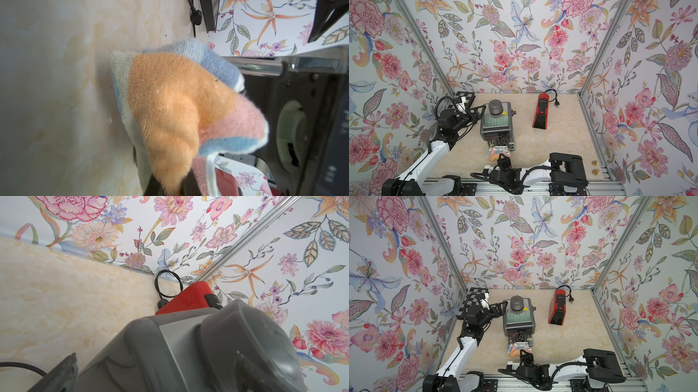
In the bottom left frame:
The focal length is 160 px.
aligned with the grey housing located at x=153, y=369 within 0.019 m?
yes
